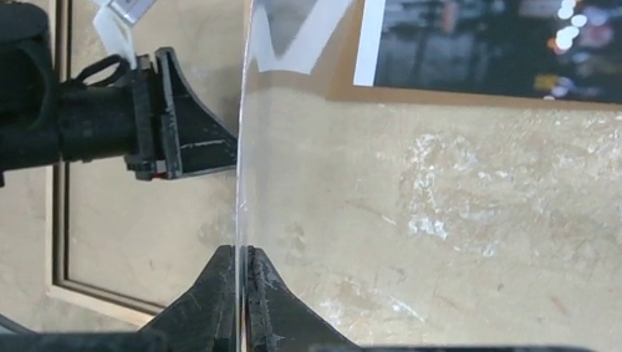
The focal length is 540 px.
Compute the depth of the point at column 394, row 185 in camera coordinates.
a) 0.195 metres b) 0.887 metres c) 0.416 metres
c) 0.416 metres

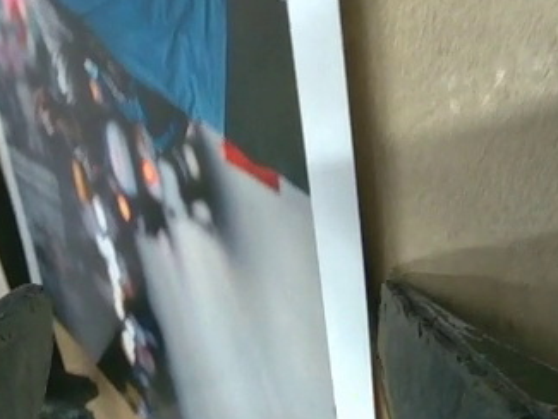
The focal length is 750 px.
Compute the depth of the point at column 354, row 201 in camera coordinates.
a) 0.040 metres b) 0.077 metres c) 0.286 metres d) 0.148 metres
d) 0.148 metres

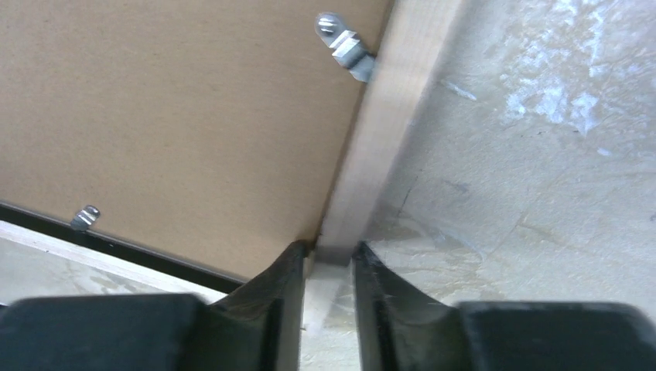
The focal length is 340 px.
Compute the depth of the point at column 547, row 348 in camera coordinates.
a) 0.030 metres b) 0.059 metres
a) 0.030 metres

